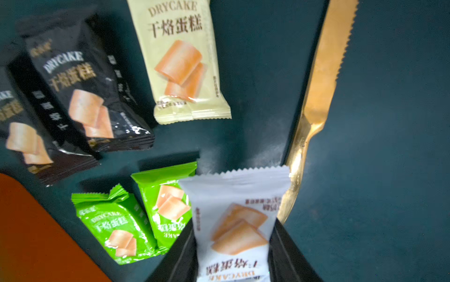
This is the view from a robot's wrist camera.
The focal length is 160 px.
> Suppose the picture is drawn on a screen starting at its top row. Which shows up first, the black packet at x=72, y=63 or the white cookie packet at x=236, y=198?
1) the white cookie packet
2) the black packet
2)
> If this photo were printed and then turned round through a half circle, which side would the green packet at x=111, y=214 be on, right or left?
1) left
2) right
2)
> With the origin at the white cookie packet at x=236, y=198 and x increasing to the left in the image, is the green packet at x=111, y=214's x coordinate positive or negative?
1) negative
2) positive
2)
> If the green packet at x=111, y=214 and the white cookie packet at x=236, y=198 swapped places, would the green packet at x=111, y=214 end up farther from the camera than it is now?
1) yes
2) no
2)
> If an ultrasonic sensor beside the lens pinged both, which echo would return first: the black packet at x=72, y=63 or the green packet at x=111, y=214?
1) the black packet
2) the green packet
1)
